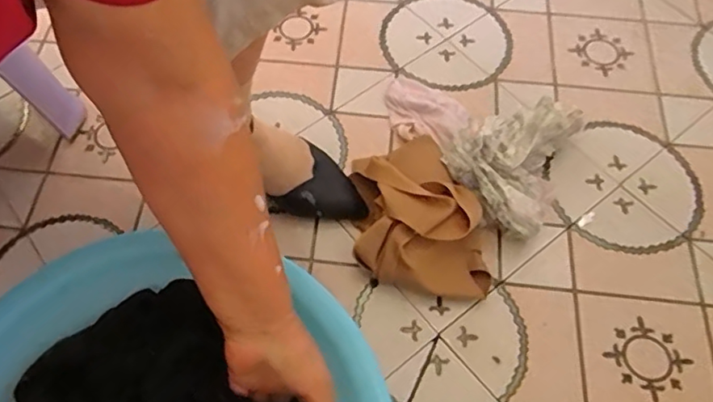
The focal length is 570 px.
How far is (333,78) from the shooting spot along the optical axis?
773mm

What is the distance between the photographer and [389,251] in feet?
1.954

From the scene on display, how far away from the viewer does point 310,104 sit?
744mm

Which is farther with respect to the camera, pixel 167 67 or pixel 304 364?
pixel 304 364

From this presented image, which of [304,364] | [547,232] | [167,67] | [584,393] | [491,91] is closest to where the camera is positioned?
[167,67]

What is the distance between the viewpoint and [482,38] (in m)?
0.812

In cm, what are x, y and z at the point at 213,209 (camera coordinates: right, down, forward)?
(-9.8, 0.6, 37.7)

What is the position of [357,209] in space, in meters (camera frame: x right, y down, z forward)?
(-0.001, 0.011, 0.657)

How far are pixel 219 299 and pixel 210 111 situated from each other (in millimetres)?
147

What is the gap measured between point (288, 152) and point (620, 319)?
398mm

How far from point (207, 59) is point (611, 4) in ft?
2.379

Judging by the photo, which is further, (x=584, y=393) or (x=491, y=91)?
(x=491, y=91)

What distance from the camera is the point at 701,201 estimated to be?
27.63 inches

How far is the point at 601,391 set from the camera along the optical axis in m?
0.580

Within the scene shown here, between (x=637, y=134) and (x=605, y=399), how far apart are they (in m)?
0.338

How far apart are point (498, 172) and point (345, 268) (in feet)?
0.644

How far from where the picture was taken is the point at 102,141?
70.6 cm

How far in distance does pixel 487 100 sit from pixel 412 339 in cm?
33.4

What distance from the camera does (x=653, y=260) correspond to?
0.656 m

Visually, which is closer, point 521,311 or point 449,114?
point 521,311

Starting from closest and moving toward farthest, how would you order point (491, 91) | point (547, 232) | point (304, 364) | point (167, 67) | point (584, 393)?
point (167, 67) → point (304, 364) → point (584, 393) → point (547, 232) → point (491, 91)

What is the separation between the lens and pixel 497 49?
0.807 metres

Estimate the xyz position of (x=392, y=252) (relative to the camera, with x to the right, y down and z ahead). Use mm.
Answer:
(36, 54, 594)
